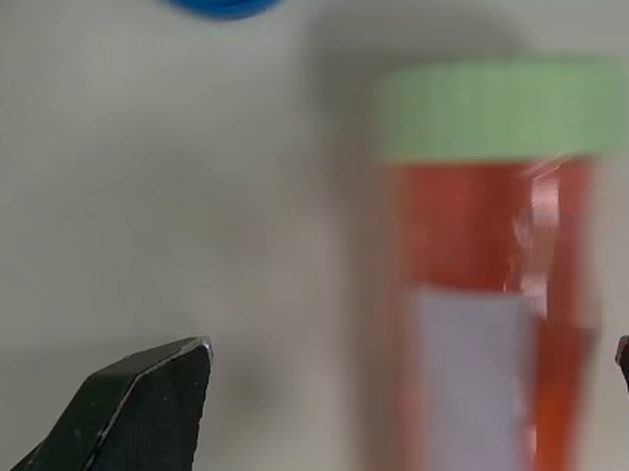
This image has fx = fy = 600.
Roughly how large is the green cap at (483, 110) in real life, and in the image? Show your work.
Real size ≈ 3.7 cm
Endpoints: (383, 115), (624, 103)
Size in pixels = √((624 − 383)² + (115 − 103)²) = 241 px
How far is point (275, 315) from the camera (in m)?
0.105
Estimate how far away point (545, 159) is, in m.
0.084
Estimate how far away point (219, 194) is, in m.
0.100
